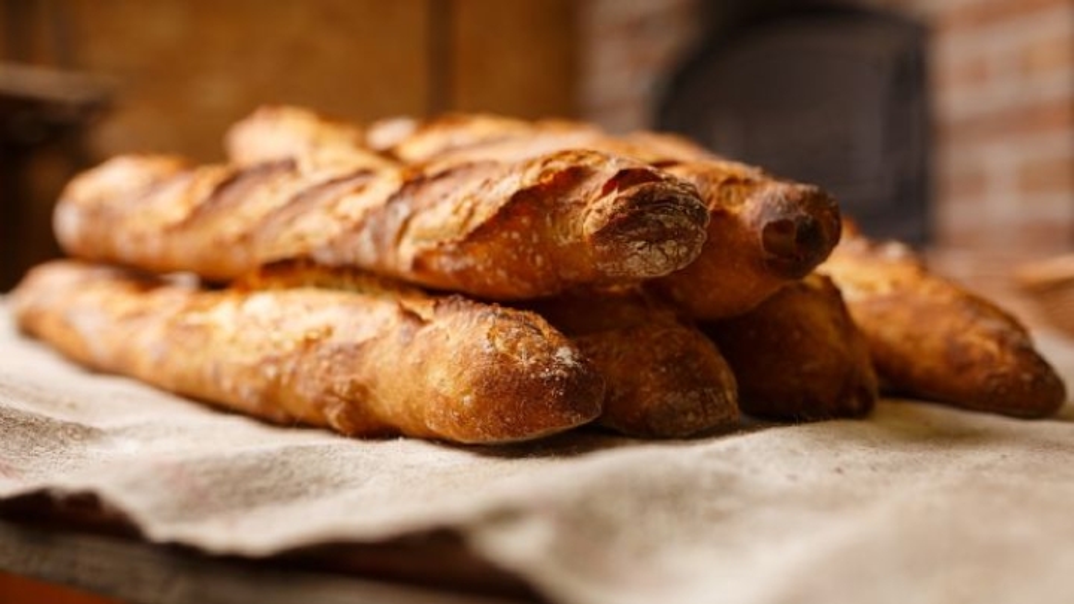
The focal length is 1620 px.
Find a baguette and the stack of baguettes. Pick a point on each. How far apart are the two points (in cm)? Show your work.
Baguette: at (396, 218), depth ≈ 79.5 cm
Stack of baguettes: at (506, 287), depth ≈ 74.7 cm
Gap in the image plane ≈ 6.5 cm
Depth gap = 79.5 - 74.7 = 4.8 cm
Straight-line distance = √(gap in the image plane² + depth gap²) = √(6.5² + 4.8²) = 8.1 cm
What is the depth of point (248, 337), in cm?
82.4
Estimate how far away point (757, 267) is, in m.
0.754
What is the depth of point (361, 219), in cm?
81.5
